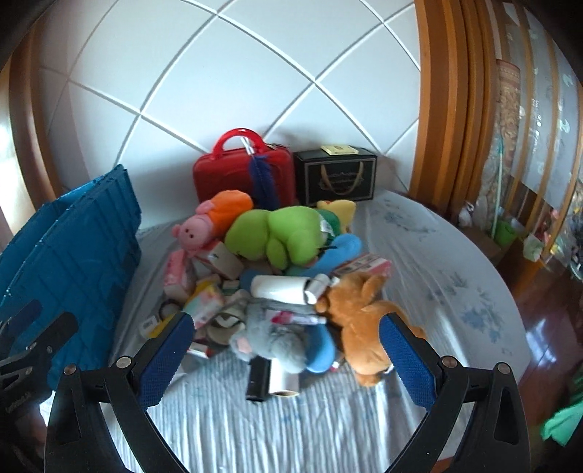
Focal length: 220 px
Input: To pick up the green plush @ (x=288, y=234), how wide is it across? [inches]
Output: about 4.5 in
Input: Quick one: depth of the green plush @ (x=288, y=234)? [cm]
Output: about 42.3 cm
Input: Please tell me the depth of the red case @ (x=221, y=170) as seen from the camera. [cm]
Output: about 57.3 cm
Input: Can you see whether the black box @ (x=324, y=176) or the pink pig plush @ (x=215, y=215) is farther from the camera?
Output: the black box
